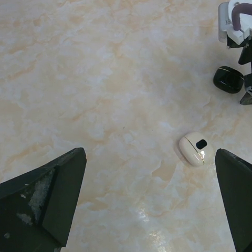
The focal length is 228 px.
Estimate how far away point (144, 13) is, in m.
0.467
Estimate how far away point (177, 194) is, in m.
0.346
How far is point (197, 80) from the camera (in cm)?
42.1
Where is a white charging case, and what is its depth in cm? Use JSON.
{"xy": [194, 148], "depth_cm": 34.9}
